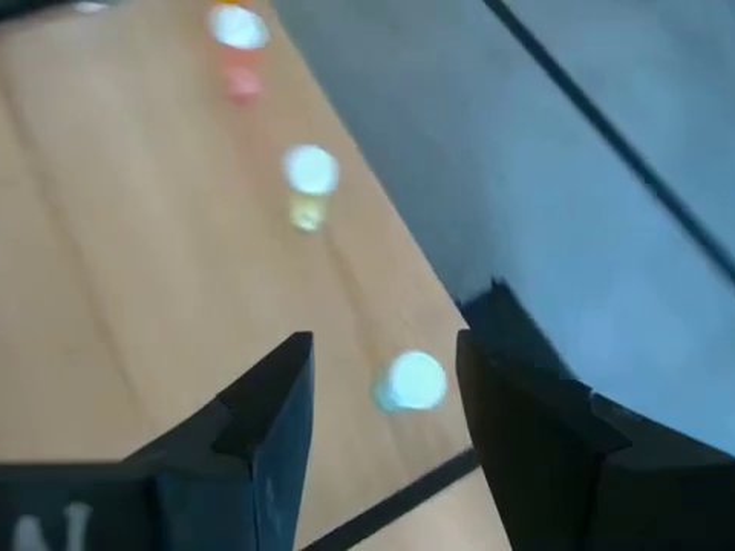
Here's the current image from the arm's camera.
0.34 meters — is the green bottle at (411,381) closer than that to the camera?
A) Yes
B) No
A) Yes
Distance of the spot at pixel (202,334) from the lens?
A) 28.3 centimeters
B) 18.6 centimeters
A) 28.3 centimeters
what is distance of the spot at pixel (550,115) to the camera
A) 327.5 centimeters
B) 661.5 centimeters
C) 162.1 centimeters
C) 162.1 centimeters
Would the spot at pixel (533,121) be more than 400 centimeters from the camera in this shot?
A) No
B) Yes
A) No
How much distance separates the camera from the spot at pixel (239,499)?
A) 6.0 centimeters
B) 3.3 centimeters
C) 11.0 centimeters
A) 6.0 centimeters
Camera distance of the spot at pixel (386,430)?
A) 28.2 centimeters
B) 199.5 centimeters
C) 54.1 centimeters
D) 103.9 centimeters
A) 28.2 centimeters
